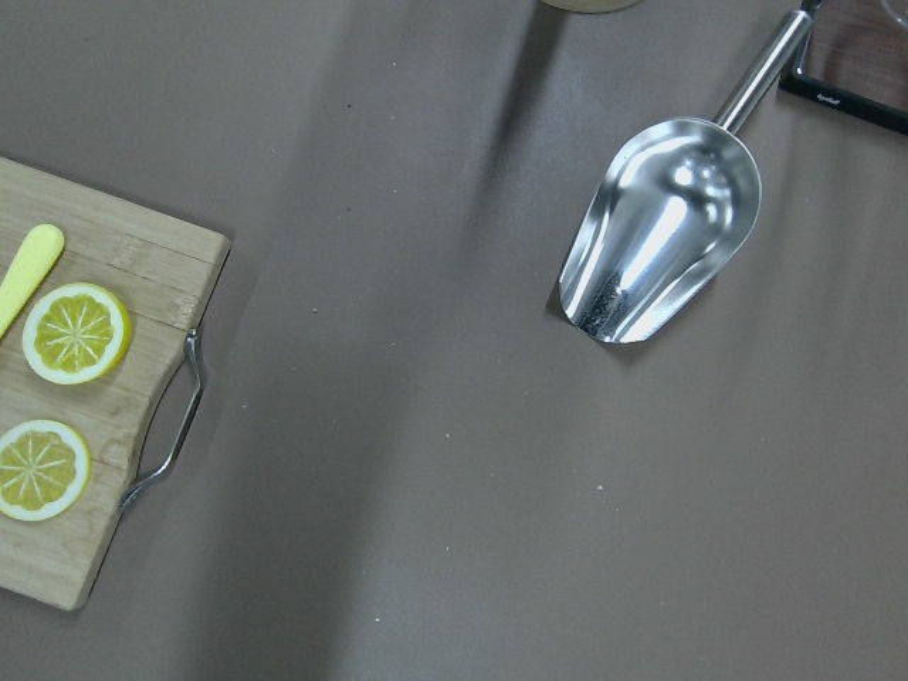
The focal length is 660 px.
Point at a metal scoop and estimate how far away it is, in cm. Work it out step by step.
Position in the image: (676, 202)
Opposite edges: (646, 129), (753, 223)
Span in the image = √((753 - 646)² + (223 - 129)²) = 142 px
Actual span ≈ 9.1 cm
Distance = focal length · actual span / span in the image = 660 · 9.1 / 142 = 42.3 cm
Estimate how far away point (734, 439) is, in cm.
42.8
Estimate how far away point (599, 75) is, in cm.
46.1
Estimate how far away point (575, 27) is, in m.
0.47
